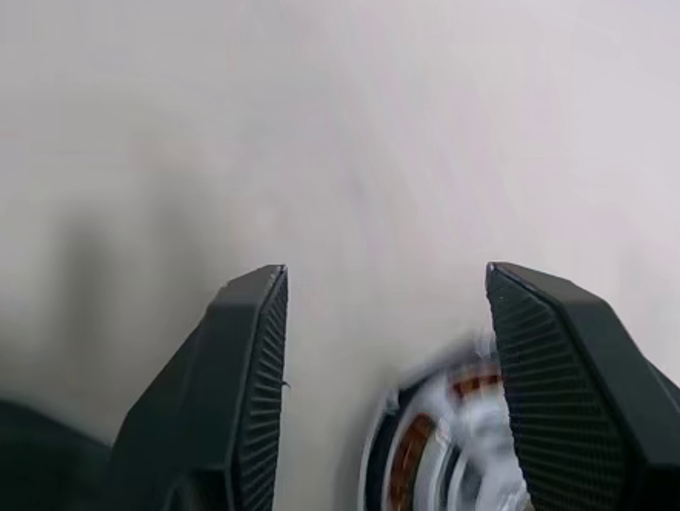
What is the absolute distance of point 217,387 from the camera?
0.066 m

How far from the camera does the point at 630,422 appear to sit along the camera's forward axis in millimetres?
63

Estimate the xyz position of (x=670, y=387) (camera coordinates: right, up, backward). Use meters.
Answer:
(0.035, -0.014, -0.067)

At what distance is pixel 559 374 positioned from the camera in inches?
2.95

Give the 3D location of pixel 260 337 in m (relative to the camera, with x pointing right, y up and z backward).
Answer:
(-0.010, -0.010, -0.076)

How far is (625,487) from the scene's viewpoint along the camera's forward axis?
6.2 cm

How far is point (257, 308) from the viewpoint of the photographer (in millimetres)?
80

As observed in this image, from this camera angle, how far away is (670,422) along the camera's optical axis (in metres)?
0.063

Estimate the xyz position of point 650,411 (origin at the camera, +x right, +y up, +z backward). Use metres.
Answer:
(0.032, -0.016, -0.064)

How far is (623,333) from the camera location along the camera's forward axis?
0.239 feet

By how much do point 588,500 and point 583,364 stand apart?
0.58 inches

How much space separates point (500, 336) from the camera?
0.098 metres

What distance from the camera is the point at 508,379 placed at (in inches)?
3.72
